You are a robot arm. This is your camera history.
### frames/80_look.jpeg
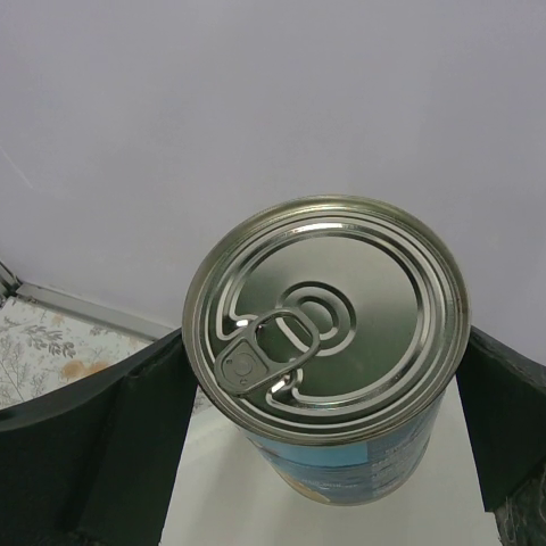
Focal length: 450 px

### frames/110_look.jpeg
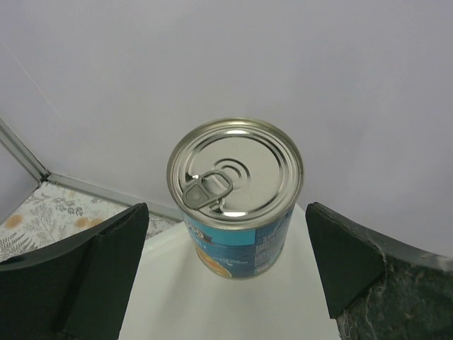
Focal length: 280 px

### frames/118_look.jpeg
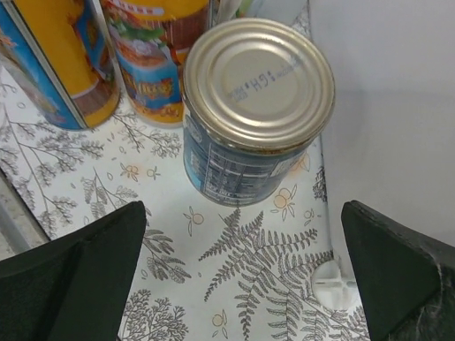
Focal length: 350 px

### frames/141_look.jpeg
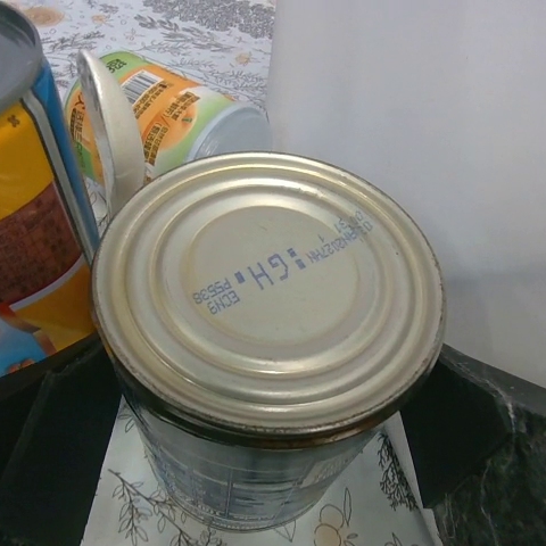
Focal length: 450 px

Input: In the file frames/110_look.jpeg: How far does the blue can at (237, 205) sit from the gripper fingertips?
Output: 1.6 cm
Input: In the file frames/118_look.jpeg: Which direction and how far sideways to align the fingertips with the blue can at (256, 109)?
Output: 0.6 cm to the right
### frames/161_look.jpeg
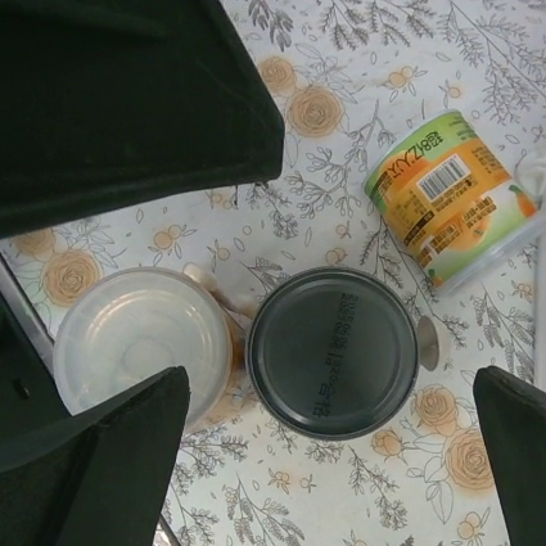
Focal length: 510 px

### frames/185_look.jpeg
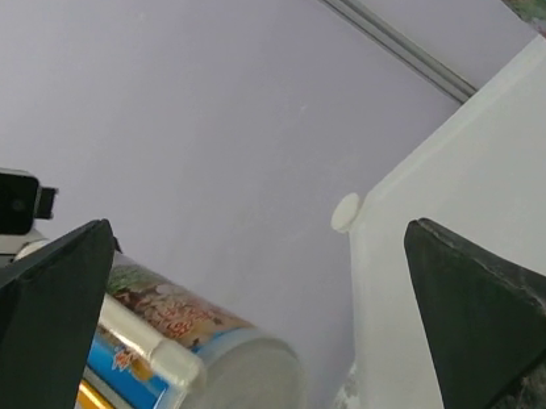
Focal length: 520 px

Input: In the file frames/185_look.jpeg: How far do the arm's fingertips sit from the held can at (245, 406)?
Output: 6.4 cm
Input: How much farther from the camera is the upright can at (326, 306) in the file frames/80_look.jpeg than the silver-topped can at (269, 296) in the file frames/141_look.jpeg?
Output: 3.6 cm
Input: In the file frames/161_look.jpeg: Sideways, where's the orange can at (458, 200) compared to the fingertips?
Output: 6.7 cm to the right
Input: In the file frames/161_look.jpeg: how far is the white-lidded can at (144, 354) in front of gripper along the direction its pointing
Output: 2.5 cm
